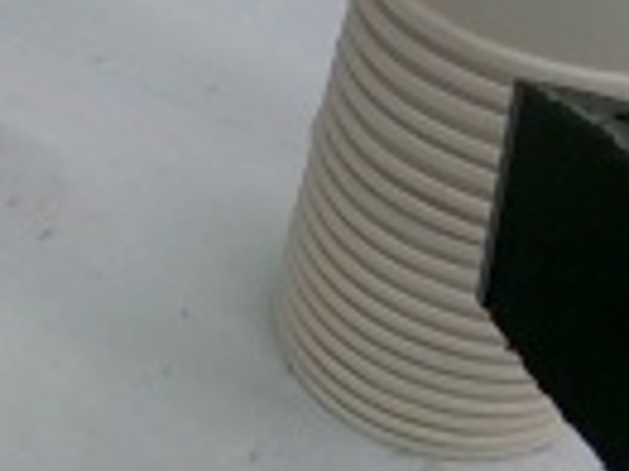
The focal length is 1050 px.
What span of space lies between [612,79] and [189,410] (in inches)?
4.22

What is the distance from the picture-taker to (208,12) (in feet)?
1.19

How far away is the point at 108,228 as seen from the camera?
0.875ft

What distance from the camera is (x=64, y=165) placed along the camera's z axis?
0.927 ft

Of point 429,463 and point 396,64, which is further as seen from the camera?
point 429,463

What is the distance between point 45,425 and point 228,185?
0.10 m

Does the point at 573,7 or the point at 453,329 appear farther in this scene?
the point at 453,329

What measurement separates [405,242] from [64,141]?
0.12m

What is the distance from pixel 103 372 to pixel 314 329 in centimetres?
4.7

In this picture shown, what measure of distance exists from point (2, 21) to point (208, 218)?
11.5 centimetres

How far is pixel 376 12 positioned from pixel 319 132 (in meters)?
0.04

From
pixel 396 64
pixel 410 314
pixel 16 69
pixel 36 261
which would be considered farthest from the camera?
pixel 16 69

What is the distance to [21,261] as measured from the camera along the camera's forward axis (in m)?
0.25

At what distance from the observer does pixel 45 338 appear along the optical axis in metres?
0.23

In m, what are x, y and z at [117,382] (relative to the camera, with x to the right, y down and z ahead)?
(-0.043, 0.033, 0.229)

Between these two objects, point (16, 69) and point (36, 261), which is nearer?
point (36, 261)

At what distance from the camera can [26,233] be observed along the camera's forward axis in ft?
0.85

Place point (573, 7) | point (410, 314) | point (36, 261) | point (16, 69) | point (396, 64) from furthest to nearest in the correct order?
point (16, 69) > point (36, 261) > point (410, 314) > point (396, 64) > point (573, 7)

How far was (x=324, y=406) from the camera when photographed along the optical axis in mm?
237

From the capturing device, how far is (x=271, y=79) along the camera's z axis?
0.34m

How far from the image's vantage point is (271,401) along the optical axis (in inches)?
9.27

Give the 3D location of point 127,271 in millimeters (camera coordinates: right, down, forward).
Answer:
(-46, 9, 256)

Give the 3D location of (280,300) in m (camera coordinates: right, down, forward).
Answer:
(-0.009, 0.015, 0.247)
